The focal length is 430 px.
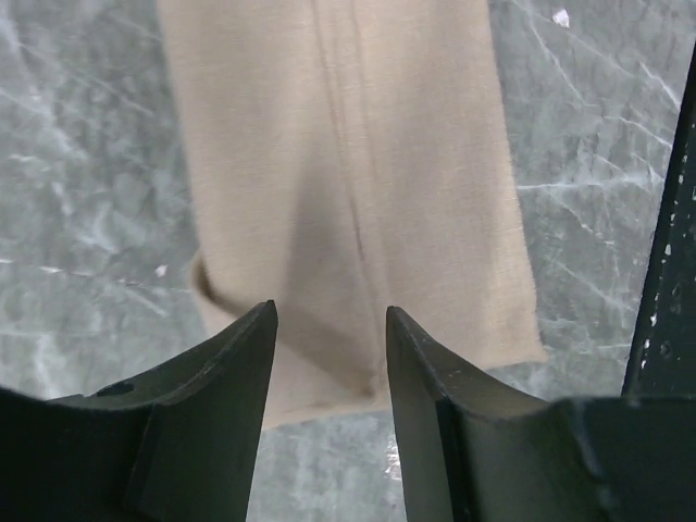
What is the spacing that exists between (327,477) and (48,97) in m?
0.243

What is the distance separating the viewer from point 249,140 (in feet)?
0.666

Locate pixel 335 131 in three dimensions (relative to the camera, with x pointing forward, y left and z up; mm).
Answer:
(207, 5, 65)

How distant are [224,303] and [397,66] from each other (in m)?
0.147

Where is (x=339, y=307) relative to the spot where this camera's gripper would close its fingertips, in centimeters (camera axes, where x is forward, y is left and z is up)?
(6.2, -0.3, -0.4)

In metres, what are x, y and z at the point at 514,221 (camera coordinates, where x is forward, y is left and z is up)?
(0.213, -0.085, 0.021)

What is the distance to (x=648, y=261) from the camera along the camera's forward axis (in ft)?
0.748

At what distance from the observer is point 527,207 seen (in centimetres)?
22.4

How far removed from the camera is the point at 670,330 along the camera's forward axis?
0.230 m

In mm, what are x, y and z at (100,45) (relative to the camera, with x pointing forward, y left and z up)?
(210, 123, 109)

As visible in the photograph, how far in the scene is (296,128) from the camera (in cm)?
20.4

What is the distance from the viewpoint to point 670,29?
0.221 metres

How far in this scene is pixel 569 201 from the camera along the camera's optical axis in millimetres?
224

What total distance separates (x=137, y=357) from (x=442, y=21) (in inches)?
9.14

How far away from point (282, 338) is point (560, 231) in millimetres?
156

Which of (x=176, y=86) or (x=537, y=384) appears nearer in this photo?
(x=176, y=86)

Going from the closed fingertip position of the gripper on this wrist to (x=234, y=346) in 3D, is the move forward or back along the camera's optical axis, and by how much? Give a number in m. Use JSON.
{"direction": "back", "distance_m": 0.048}

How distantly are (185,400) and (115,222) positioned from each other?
0.582ft

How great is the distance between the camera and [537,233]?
22.5cm

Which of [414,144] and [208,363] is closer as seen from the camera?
[208,363]

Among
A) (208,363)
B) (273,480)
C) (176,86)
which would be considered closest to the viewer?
(208,363)

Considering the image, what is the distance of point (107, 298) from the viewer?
0.714 feet

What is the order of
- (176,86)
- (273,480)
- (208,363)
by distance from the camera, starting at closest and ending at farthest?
(208,363)
(176,86)
(273,480)

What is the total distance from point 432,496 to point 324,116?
0.175 metres

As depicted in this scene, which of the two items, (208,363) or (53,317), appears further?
(53,317)

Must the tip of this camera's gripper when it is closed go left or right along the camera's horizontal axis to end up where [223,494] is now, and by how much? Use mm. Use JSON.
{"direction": "left", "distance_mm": 21}

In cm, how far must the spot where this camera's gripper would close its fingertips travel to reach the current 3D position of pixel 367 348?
7.1
